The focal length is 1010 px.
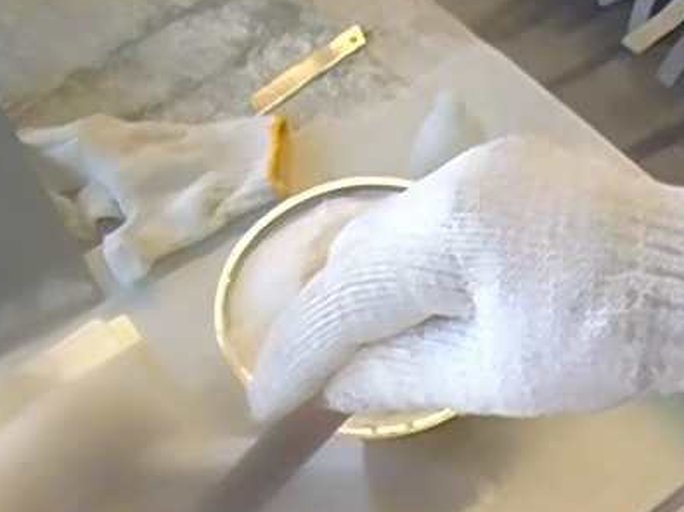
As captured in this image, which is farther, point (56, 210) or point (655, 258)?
point (56, 210)

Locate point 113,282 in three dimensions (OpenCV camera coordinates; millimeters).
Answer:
(-127, 15, 559)

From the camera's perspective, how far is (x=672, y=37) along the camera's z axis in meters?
1.695

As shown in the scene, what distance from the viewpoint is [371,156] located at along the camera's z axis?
58.9cm

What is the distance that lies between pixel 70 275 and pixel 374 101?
219mm

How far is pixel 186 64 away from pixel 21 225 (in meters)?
0.173

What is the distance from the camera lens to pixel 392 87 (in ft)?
2.133

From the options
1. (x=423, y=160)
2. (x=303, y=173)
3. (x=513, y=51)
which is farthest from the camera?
(x=513, y=51)

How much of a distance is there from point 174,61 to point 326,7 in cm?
11.4

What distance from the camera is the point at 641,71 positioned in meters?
1.743

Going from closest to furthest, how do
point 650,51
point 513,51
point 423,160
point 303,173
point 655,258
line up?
point 655,258, point 423,160, point 303,173, point 650,51, point 513,51

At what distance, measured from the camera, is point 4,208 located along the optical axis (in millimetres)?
572

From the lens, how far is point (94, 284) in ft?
1.813

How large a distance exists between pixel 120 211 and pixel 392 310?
35.2cm

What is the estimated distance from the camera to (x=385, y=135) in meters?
0.600

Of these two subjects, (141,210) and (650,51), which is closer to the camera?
(141,210)

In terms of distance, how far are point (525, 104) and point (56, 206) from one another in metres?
0.289

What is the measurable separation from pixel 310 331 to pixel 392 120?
34.8 cm

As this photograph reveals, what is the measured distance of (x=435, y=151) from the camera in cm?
53.5

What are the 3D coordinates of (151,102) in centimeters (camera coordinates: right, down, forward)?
(-12.4, -10.0, 66.0)

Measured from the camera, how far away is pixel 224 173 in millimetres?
588

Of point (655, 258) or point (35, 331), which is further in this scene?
point (35, 331)

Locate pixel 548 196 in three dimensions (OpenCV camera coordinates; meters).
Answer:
(0.053, -0.015, 0.260)
